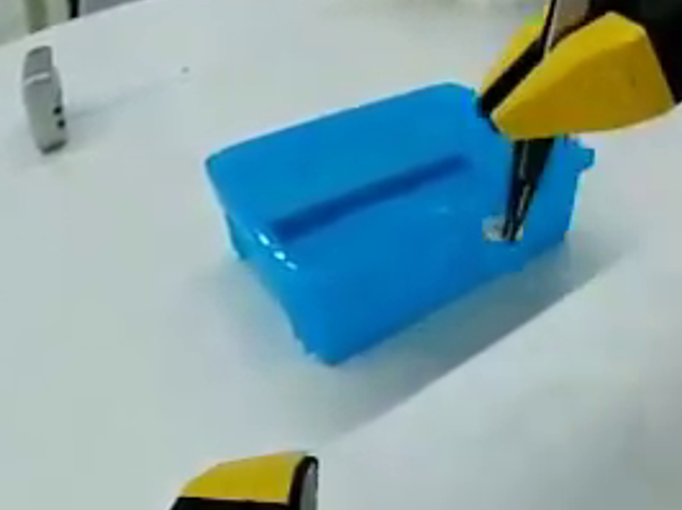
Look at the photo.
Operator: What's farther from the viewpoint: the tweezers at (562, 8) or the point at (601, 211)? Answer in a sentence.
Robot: I'd go with the point at (601, 211).
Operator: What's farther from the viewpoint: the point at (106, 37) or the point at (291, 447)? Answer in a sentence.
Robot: I'd go with the point at (106, 37).
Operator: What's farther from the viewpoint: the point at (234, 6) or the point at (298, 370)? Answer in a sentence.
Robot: I'd go with the point at (234, 6).
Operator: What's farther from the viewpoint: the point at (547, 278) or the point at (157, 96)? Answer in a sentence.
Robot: I'd go with the point at (157, 96).
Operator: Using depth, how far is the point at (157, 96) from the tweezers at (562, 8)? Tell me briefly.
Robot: Best guess: 45.8 cm.
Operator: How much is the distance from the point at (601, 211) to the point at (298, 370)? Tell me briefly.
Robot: Roughly 20.1 cm in a straight line.
